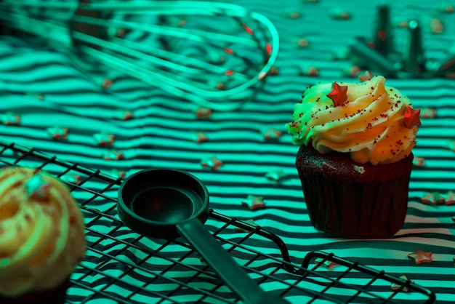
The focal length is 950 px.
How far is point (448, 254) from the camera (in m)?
0.491
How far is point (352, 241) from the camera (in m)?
0.500
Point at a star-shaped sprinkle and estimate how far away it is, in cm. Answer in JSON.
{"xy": [38, 188], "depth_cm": 38.8}
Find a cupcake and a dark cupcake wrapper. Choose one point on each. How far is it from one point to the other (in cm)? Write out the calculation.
Cupcake: pixel (355, 156), depth ≈ 47.9 cm
Dark cupcake wrapper: pixel (357, 206), depth ≈ 49.2 cm
Difference in the image plane ≈ 2.6 cm
Depth difference = 49.2 - 47.9 = 1.3 cm
Total distance = √(difference in the image plane² + depth difference²) = √(2.6² + 1.3²) = 2.9 cm
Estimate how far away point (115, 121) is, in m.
0.596
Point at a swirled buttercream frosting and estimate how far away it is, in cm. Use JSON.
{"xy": [357, 121], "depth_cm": 47.4}
